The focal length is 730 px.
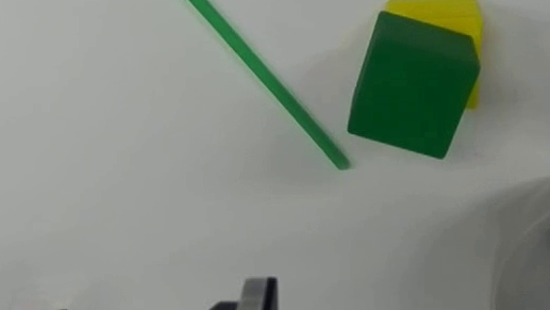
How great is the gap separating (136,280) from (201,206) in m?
0.084

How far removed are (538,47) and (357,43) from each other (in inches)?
4.08

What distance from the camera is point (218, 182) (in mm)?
488

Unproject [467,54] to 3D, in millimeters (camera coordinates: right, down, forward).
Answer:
(89, -46, 338)

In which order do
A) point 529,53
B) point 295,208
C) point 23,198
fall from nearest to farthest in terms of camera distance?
1. point 529,53
2. point 295,208
3. point 23,198

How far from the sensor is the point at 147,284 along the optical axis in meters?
0.533

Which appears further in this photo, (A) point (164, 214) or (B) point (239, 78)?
(A) point (164, 214)

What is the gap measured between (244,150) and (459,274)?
0.168 m

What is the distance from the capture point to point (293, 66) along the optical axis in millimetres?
445

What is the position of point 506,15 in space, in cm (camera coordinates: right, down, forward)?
(13.1, -7.8, 41.1)

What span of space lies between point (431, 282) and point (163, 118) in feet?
0.693

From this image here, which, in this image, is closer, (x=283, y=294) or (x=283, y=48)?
(x=283, y=48)

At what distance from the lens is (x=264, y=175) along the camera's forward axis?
480 mm

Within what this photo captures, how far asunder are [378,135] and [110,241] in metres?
0.249

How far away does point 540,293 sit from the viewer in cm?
46.0

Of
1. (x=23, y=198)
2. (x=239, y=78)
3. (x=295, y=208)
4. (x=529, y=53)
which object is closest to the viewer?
(x=529, y=53)

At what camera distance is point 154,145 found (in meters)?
0.484

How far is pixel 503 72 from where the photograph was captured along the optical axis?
425 millimetres

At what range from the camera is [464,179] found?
45.7 centimetres

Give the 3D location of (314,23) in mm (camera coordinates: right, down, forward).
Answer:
(24, -75, 432)

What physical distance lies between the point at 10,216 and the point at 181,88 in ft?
0.546

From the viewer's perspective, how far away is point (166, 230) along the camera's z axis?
511 millimetres

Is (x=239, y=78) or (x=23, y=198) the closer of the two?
(x=239, y=78)
